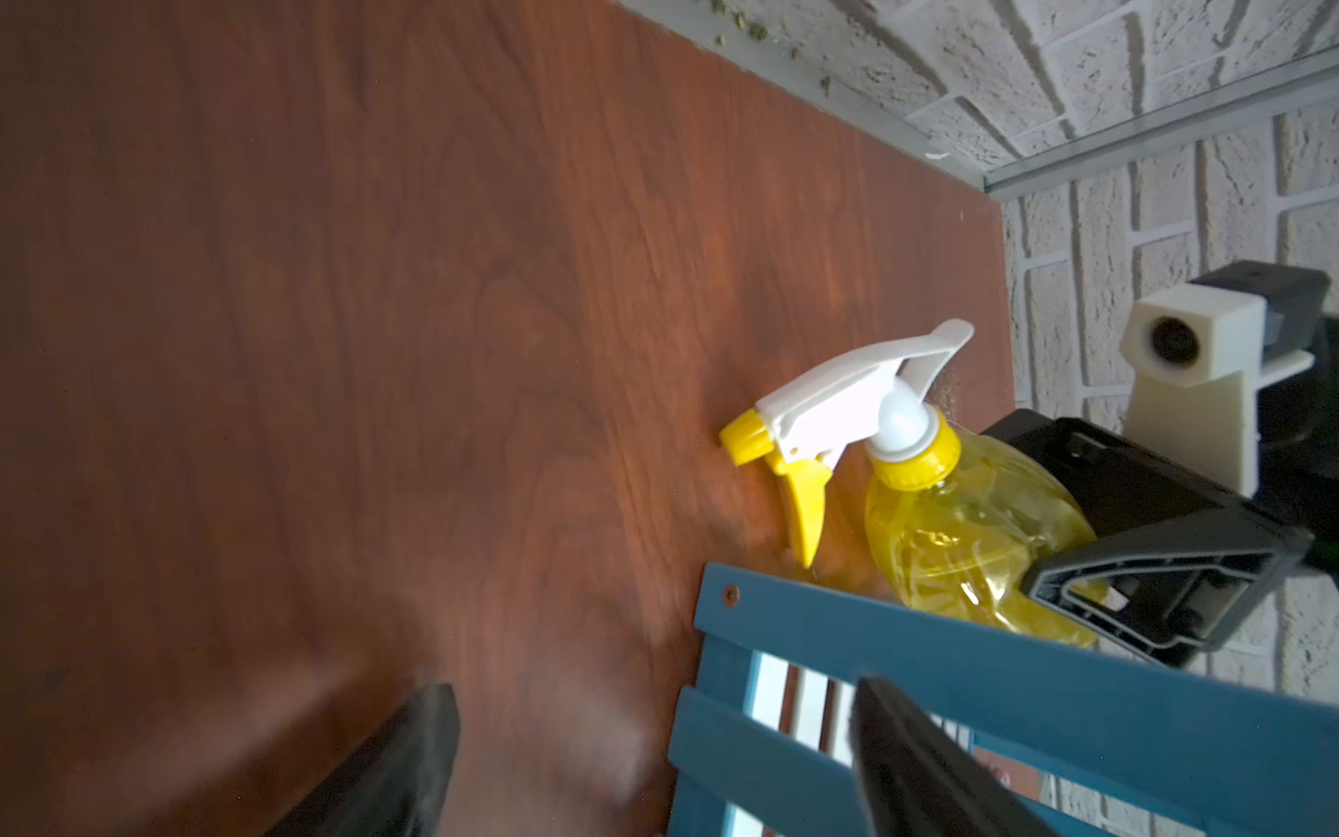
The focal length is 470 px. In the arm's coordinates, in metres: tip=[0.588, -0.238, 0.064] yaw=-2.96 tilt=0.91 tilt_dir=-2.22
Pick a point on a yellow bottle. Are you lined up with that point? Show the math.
Yellow bottle: pixel (969, 510)
Where the gripper would land if lowered straight down: (547, 644)
Error right in the picture ≈ 0.162 m
Error up in the picture ≈ 0.029 m
Picture right, in the arm's axes = (cos(yaw), sin(yaw)) = (cos(-2.96), sin(-2.96)) = (-0.984, -0.181)
Picture up, in the arm's axes = (-sin(yaw), cos(yaw)) = (0.181, -0.984)
Move = error right × picture right + error up × picture up = 0.162 × (-0.984, -0.181) + 0.029 × (0.181, -0.984) = (-0.154, -0.058) m
Goal = tip + move = (0.588, -0.238) + (-0.154, -0.058) = (0.434, -0.296) m
Distance to move = √((-0.154)² + (-0.058)²) = 0.165 m
Lined up (within 0.02 m)? 0.165 ≥ 0.02, so no
